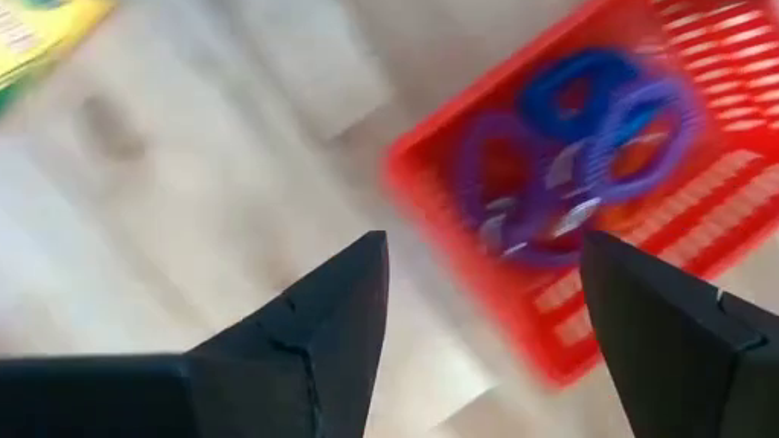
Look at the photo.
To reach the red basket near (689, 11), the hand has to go right.
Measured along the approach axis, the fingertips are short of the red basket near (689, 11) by 12.4cm.
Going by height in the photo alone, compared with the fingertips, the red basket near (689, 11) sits higher.
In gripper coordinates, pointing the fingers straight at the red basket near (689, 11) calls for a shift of 9.3cm to the right and 4.2cm up.
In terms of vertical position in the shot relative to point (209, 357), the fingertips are further up.
